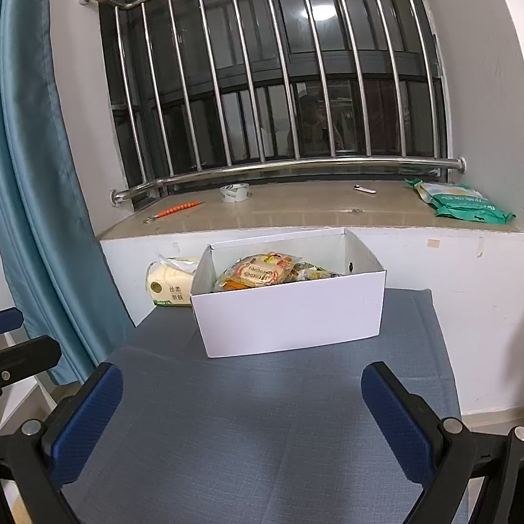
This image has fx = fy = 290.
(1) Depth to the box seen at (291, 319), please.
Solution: Around 0.418 meters
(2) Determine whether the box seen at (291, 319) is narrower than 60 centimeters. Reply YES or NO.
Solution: YES
